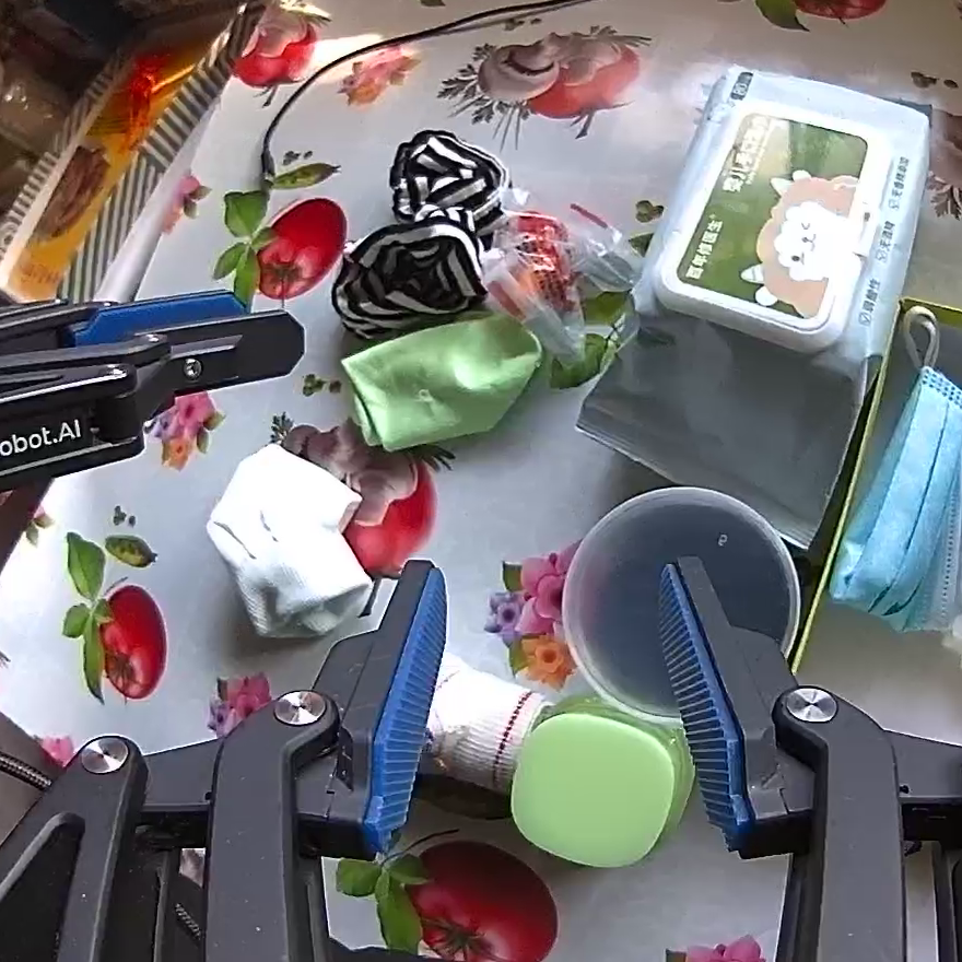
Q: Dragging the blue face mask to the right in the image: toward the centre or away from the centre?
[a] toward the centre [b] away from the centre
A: b
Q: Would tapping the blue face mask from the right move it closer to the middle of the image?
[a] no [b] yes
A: b
